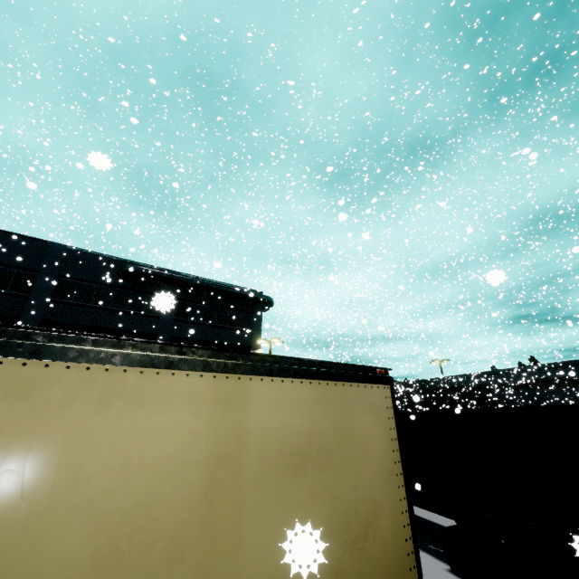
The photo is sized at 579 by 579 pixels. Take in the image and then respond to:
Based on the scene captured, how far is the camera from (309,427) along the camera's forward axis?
2.96m

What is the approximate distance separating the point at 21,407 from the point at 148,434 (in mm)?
813

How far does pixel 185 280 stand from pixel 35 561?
23.3 meters

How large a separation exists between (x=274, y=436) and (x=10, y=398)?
1984 mm

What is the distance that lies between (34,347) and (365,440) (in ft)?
10.5

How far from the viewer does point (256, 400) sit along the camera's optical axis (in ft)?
9.02

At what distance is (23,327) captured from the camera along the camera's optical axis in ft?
6.57

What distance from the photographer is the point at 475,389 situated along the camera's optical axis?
1845 inches

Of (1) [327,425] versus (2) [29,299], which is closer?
(1) [327,425]

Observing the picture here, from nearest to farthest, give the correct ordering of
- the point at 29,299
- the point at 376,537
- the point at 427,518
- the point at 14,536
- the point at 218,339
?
the point at 14,536, the point at 376,537, the point at 427,518, the point at 29,299, the point at 218,339

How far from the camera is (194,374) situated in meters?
2.52

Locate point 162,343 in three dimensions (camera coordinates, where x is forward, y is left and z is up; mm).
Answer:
(2473, 1086, -460)

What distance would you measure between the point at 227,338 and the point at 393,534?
2335 centimetres

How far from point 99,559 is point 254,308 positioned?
26034 mm

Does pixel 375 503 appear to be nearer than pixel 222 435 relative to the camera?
No

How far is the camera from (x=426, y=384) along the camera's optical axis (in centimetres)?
6259

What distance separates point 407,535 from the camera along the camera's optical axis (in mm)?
3152

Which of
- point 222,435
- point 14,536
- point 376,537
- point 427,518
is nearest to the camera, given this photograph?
point 14,536

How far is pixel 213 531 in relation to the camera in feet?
7.22

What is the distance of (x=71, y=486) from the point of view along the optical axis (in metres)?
1.87

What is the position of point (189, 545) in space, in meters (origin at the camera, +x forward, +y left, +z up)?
(2.09, 0.72, -1.85)

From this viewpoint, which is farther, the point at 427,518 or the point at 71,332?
the point at 427,518

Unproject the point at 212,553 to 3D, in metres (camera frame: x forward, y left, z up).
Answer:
(2.15, 0.57, -1.96)
